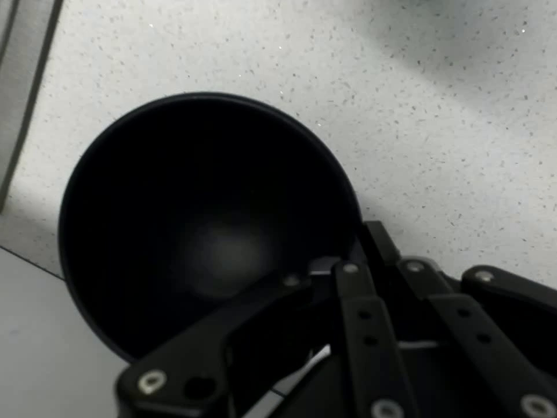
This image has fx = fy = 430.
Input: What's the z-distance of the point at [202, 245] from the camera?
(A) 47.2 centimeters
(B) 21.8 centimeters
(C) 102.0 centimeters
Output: B
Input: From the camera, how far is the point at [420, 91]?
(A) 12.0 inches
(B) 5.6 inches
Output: A
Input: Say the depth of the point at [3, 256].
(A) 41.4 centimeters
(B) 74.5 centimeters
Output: A
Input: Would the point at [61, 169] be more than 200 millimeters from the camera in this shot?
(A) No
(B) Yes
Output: B
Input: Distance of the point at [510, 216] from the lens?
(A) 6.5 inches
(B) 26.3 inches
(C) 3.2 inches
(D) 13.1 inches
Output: D
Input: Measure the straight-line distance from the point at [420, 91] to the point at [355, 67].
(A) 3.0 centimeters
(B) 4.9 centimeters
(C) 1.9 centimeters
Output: B
